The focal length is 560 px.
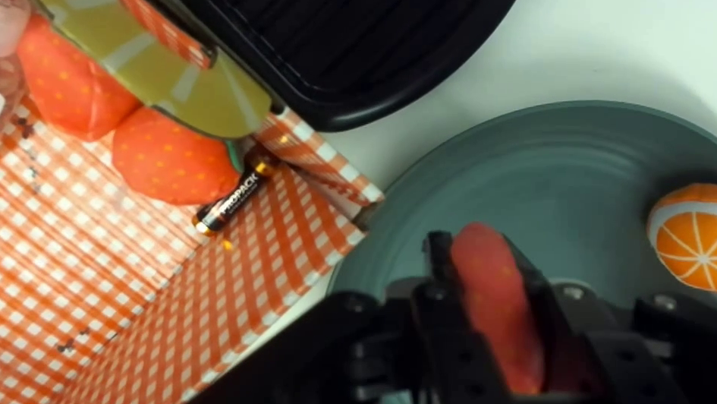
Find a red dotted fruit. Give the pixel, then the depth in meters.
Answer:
(494, 288), 0.135 meters

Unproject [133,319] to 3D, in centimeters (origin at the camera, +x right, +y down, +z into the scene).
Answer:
(-12.1, 6.3, 30.1)

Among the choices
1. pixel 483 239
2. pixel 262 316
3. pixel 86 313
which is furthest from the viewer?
pixel 86 313

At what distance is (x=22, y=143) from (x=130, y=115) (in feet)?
0.236

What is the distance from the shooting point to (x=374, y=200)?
19.6 centimetres

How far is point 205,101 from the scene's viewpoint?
0.531ft

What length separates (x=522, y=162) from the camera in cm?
28.2

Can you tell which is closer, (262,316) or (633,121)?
(262,316)

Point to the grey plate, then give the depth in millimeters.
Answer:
(558, 175), 288 millimeters

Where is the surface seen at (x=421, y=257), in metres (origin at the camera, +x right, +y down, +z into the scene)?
(0.034, 0.030, 0.297)

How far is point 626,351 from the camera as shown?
0.318 ft

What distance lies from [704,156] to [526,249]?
0.096 metres

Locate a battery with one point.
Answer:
(236,200)

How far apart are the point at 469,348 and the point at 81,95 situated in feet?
0.628

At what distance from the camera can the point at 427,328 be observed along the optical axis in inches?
4.22

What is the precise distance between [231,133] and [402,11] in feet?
0.465

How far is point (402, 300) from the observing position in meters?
0.134

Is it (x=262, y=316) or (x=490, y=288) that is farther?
(x=262, y=316)

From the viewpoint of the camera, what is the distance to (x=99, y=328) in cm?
30.2

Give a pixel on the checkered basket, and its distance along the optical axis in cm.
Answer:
(195, 325), 23.5 cm

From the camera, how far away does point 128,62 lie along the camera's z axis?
0.150 m
